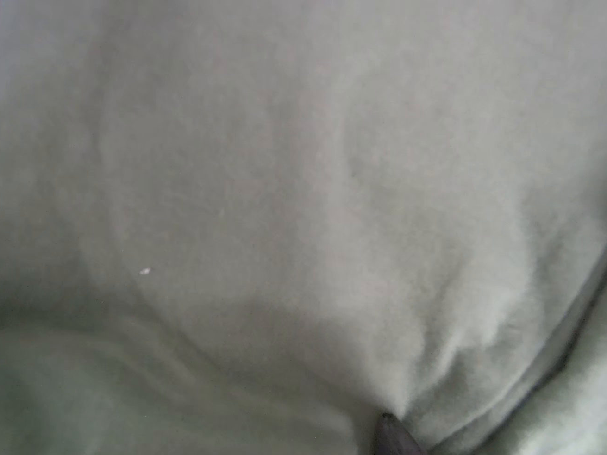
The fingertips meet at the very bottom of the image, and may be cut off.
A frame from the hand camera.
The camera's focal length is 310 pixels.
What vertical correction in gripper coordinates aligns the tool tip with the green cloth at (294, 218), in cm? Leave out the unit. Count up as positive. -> 6.3
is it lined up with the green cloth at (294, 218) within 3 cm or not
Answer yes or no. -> no
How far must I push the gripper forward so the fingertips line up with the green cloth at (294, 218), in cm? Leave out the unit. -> 1.5
